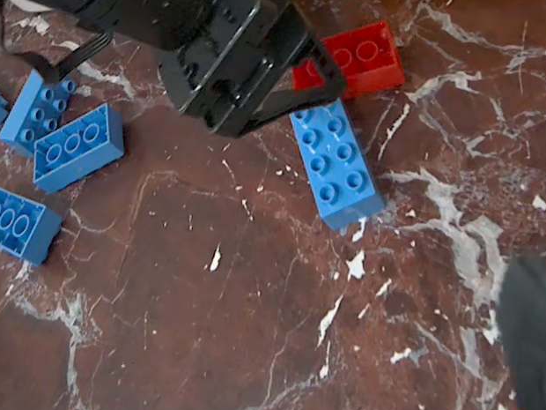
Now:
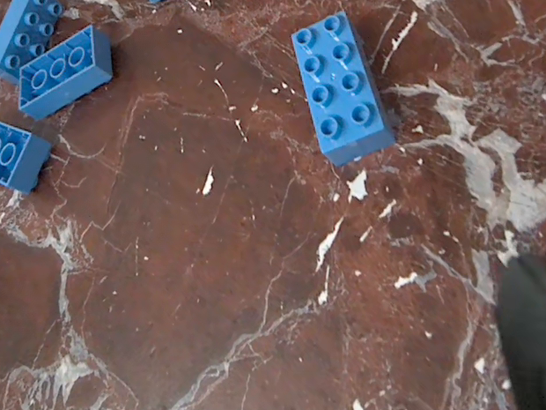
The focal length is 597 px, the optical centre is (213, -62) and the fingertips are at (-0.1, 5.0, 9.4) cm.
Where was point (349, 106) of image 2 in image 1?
[344, 173]
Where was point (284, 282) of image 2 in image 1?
[287, 357]
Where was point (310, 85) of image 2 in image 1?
[308, 158]
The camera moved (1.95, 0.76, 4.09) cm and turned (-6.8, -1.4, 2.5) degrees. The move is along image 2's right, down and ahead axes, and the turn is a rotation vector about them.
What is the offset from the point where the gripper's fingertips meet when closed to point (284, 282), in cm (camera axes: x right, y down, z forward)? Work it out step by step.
Same point in image 1: (287, 357)
Lens distortion: small
With the camera's turn undone = (287, 357) rotated by (6.8, 1.4, -2.5) degrees = (312, 257)
Disparity in x = 312 - 284 = 28 px
Pixels from centre = 312 - 213 = 99 px
Depth = (focal length × move right - pixels from centre × move ahead) / disparity = (597 × 1.95 - 99 × 4.09) / 28 = (1164.15 - 404.91) / 28 = 759.24 / 28 = 27.1 cm
Right of the camera ≈ 3.2 cm
Down from the camera ≈ 14.7 cm
Offset = (right, down, depth) - fingertips = (3.2, 14.7, 27.1) - (-0.1, 5.0, 9.4) = (3.3, 9.7, 17.7) cm
Between the fingers? no
